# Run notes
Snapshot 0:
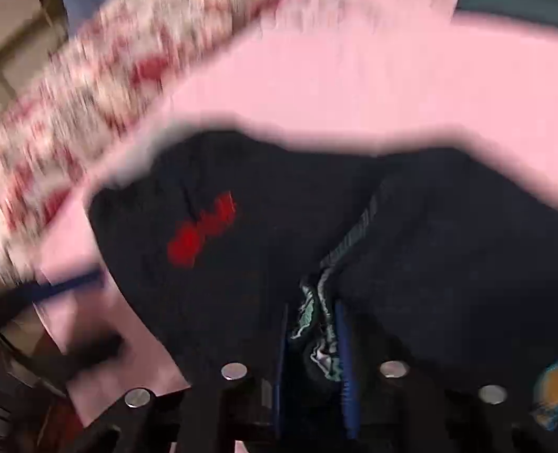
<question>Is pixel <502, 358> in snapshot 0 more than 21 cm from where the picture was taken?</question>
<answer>no</answer>
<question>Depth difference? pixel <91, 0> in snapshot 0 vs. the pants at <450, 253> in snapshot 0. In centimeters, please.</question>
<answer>84 cm</answer>
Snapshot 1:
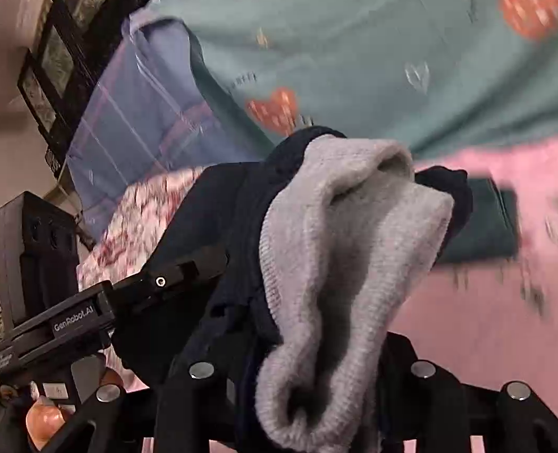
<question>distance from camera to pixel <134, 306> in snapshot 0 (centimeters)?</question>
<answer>18 cm</answer>
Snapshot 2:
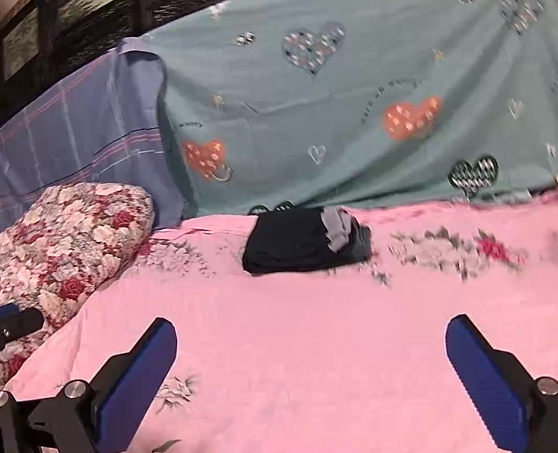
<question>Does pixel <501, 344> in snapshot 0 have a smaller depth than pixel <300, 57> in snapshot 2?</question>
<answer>yes</answer>
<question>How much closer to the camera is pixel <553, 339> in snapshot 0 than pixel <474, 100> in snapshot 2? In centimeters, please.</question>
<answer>59 cm</answer>
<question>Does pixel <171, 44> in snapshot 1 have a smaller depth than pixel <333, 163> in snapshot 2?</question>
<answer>yes</answer>
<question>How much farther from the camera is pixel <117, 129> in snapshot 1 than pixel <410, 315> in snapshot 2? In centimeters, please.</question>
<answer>63 cm</answer>
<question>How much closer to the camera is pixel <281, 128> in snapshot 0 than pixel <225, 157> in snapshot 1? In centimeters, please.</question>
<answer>57 cm</answer>
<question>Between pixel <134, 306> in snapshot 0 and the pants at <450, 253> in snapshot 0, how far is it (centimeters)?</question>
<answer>17 cm</answer>
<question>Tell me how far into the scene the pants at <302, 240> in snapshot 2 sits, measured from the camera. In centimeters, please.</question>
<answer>65 cm</answer>
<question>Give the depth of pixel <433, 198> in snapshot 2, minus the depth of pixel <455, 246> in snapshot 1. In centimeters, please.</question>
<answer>40 cm</answer>
